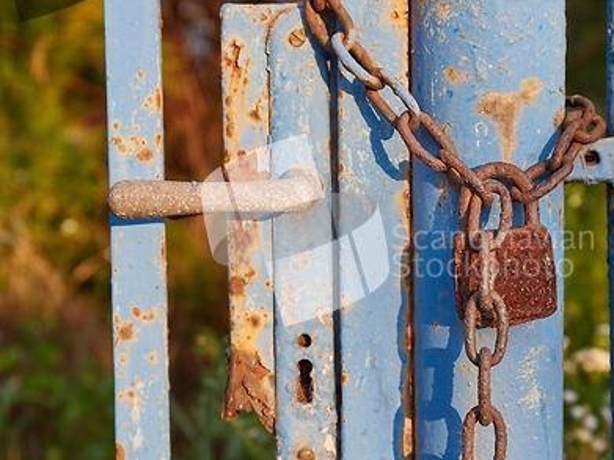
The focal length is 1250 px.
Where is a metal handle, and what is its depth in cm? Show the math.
Position in the image: (215, 197)
Edges: (109, 201), (324, 192)
Apparent span = √((324 − 109)² + (201 − 192)²) = 215 px
Actual span ≈ 11.3 cm
Distance = focal length × actual span / apparent span = 1250 × 11.3 / 215 = 65.7 cm
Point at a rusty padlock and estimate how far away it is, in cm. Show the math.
Position in the image: (511, 259)
Edges: (478, 171), (528, 321)
Apparent span = √((528 − 478)² + (321 − 171)²) = 158 px
Actual span ≈ 8.2 cm
Distance = focal length × actual span / apparent span = 1250 × 8.2 / 158 = 64.9 cm
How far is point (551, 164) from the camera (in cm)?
66.0
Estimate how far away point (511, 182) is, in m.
0.662
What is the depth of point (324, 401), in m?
0.693
